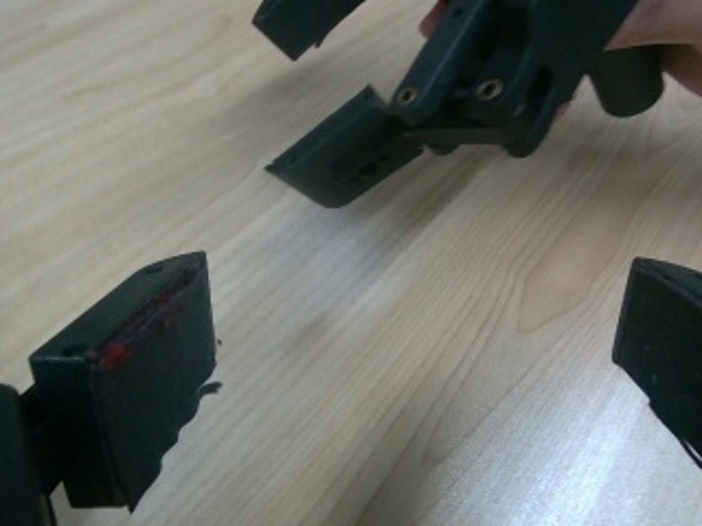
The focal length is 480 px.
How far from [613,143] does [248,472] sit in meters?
0.22

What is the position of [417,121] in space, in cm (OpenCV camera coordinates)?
(1.6, -3.4, 11.5)

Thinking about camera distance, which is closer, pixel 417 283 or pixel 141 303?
pixel 141 303

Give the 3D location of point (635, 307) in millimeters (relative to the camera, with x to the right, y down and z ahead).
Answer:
(54, 8, 87)

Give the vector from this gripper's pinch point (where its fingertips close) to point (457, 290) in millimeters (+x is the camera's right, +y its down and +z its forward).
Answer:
(26, 3, 68)

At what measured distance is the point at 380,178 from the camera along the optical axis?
137 mm

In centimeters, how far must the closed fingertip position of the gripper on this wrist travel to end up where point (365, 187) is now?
4.2

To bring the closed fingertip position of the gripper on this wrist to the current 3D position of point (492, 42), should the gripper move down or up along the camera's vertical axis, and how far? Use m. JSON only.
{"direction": "up", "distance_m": 0.061}

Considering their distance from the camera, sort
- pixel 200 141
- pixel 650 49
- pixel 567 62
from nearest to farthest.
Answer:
pixel 567 62, pixel 650 49, pixel 200 141

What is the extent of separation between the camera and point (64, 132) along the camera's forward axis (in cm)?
21.7

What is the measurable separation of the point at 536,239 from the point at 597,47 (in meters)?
0.10

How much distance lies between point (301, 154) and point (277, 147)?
0.304 feet

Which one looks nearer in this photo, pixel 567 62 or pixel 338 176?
pixel 567 62

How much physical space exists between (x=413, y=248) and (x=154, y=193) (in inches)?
4.30

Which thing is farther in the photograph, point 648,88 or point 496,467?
point 648,88

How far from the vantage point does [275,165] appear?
137 mm

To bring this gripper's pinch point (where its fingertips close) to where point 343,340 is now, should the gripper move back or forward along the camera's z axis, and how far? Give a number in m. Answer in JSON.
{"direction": "forward", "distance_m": 0.055}

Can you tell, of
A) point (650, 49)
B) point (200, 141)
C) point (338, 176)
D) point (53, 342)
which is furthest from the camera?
point (200, 141)

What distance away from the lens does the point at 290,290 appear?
0.18m

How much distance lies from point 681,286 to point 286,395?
0.386ft

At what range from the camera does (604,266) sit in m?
0.19

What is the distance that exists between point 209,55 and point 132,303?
0.702ft

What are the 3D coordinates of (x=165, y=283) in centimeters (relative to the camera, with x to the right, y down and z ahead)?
(-3.2, 0.4, 8.3)

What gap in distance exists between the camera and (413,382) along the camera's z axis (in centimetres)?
16.1

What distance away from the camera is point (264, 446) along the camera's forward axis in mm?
148

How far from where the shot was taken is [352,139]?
0.412ft

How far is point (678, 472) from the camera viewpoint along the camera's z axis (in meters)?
0.15
